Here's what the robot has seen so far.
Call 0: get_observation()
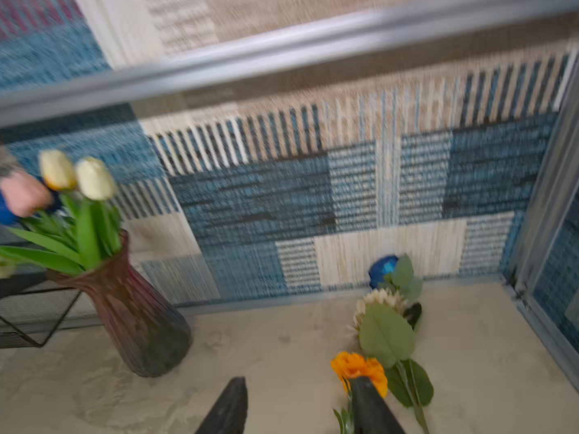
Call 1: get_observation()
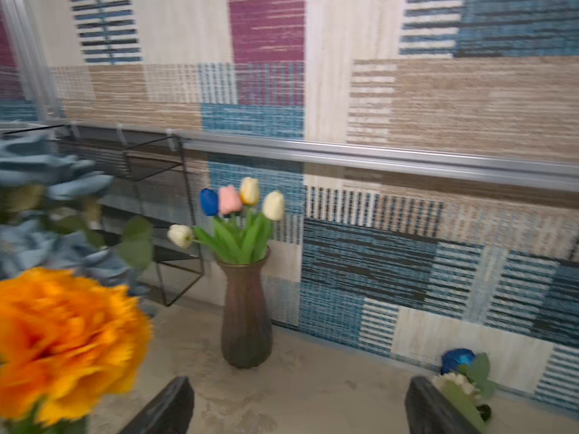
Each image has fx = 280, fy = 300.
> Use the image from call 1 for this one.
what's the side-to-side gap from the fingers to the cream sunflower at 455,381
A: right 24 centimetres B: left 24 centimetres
A
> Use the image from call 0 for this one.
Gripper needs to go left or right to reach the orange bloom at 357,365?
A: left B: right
B
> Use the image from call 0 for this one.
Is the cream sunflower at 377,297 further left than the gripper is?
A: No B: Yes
A
